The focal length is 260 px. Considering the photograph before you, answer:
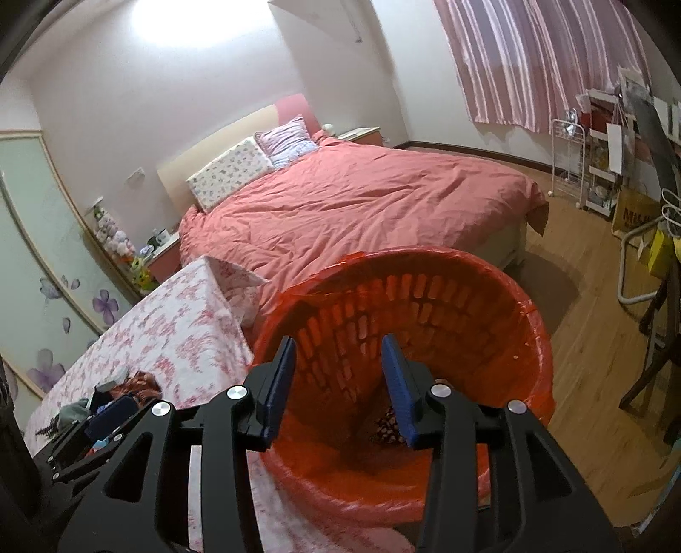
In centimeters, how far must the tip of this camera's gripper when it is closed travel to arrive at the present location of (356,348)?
24.9

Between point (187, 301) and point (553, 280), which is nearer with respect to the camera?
point (187, 301)

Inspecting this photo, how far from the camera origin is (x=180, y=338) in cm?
30.9

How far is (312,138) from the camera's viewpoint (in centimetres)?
211.6

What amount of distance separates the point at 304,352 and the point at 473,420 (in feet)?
0.869

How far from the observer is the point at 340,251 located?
77.4 cm

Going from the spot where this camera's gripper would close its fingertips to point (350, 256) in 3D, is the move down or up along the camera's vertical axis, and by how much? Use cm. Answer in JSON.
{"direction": "up", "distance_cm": 6.2}

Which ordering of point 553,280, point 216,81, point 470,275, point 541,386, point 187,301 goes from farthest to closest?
point 216,81, point 553,280, point 187,301, point 470,275, point 541,386

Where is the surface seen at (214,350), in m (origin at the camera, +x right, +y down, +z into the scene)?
(-0.147, 0.085, 0.273)

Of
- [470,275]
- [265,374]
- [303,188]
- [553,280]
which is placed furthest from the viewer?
[303,188]

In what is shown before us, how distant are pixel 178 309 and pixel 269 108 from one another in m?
2.220

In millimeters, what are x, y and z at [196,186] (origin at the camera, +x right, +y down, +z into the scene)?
(-1138, -725, 1772)

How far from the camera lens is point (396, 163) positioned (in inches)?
48.02

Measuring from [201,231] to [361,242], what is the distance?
1.200 meters

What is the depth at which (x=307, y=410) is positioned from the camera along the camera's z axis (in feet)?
0.899

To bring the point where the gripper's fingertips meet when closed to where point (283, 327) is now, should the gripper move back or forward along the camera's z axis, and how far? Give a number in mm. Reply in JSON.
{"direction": "forward", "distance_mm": 156}

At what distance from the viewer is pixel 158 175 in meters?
1.726

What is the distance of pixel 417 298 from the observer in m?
0.329

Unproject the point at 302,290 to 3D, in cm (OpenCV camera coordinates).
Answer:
(-4.3, 1.5, 29.9)

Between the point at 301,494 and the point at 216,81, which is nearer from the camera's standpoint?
the point at 301,494

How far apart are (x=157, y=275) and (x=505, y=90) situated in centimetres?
322.1

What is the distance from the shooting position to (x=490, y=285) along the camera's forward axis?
226 millimetres

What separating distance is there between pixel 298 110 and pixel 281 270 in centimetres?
193.2

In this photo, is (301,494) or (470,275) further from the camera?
(470,275)

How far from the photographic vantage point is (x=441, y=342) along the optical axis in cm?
35.3

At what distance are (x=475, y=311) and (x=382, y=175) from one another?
1.035 metres

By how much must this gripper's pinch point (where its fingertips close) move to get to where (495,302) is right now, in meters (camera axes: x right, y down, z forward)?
(0.150, -0.012, 0.095)
